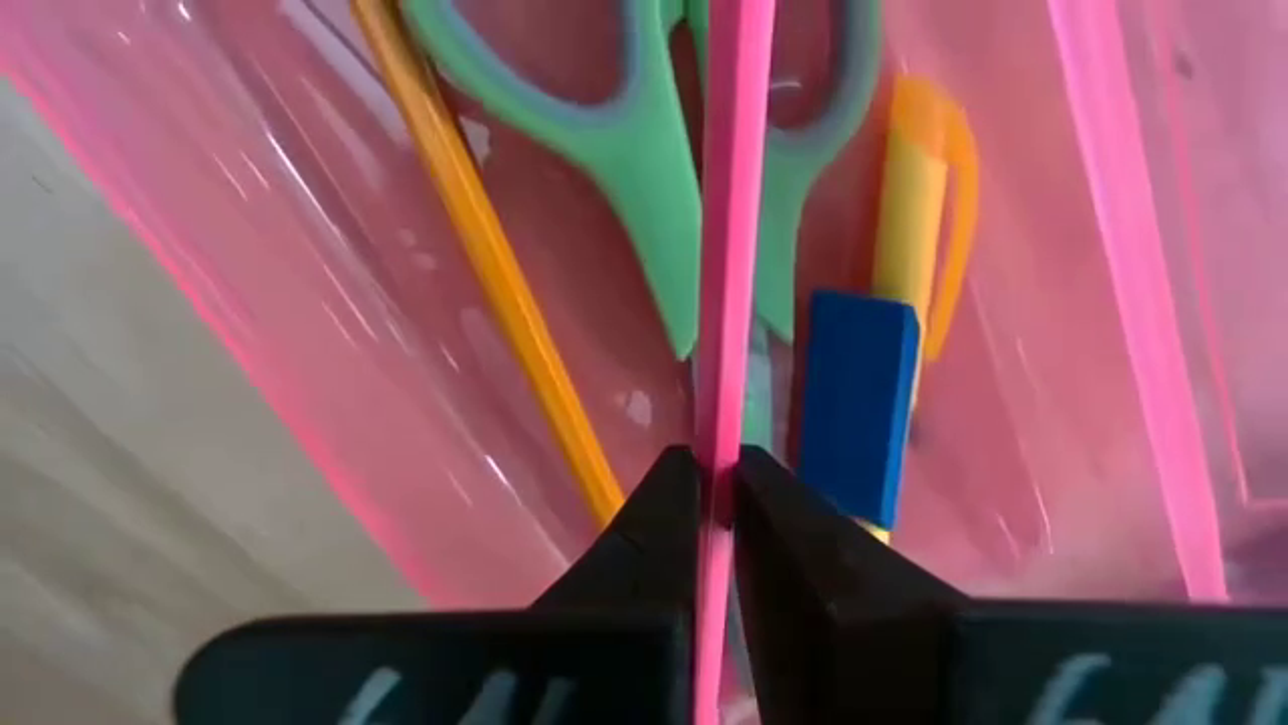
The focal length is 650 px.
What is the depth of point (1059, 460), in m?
0.156
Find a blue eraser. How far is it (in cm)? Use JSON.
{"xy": [860, 365], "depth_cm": 13.0}
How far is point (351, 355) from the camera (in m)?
0.127
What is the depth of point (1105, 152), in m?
0.131
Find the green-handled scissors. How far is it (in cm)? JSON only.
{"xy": [618, 137], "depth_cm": 11.0}
